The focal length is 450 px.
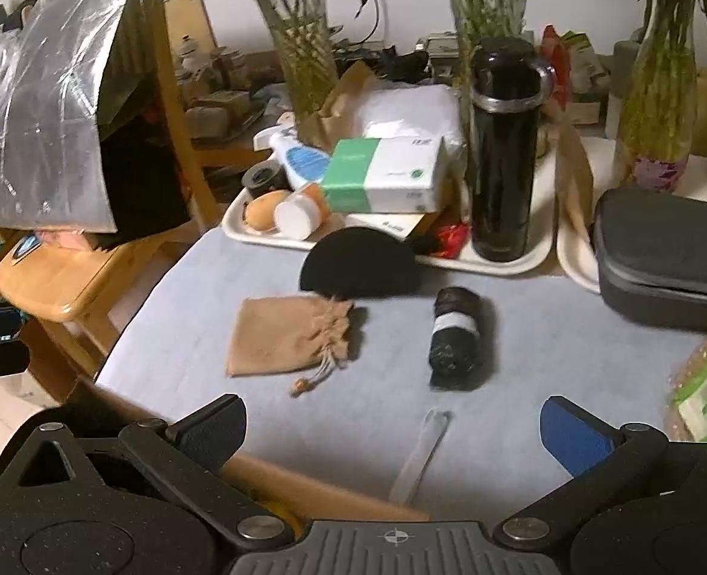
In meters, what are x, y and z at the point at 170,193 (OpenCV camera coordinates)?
(-0.339, -0.170, 0.773)

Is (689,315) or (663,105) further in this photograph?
(663,105)

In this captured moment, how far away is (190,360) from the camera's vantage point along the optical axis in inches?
18.87

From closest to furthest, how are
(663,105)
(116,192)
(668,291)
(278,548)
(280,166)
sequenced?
(278,548)
(668,291)
(663,105)
(280,166)
(116,192)

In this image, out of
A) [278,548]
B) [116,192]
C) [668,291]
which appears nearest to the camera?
[278,548]

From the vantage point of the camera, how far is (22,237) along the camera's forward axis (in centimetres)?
82.7

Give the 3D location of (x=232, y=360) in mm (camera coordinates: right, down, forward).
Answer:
(-128, 76, 460)

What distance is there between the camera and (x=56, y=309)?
0.636 meters

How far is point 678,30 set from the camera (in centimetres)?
34.5

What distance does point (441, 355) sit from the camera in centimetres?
38.6

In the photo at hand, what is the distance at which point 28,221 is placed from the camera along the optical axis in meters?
0.710

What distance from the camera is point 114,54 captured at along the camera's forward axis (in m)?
0.586

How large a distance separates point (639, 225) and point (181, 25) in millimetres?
1320

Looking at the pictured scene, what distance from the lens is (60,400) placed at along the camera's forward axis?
3.145ft

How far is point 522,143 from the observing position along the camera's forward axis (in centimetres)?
37.2

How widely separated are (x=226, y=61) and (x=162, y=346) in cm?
85.6

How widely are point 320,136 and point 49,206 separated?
0.515 meters

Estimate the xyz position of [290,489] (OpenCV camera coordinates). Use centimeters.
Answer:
(-3.4, 10.3, 21.6)

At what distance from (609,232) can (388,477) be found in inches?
12.01

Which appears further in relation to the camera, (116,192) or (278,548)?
(116,192)

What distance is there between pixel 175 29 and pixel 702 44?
1387 mm

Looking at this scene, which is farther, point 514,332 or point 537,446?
point 514,332

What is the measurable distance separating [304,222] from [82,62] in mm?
489
